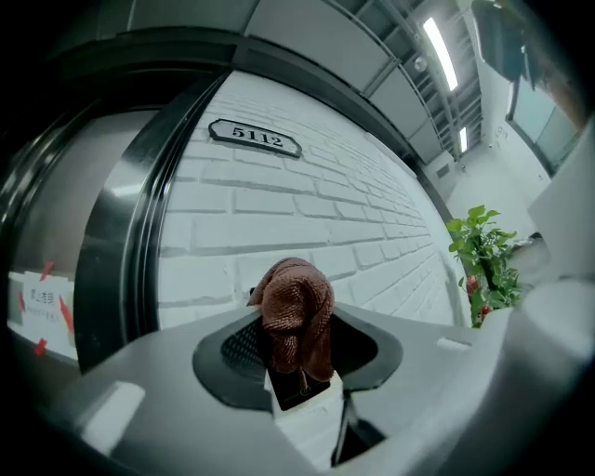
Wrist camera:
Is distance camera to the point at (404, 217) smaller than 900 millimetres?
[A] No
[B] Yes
B
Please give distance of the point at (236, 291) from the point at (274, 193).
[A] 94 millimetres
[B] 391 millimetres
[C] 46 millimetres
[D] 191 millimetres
D
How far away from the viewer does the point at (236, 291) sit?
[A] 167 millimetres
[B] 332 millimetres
A
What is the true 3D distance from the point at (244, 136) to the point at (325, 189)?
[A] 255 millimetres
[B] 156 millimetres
A
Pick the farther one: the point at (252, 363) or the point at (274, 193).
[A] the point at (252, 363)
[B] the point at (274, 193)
B
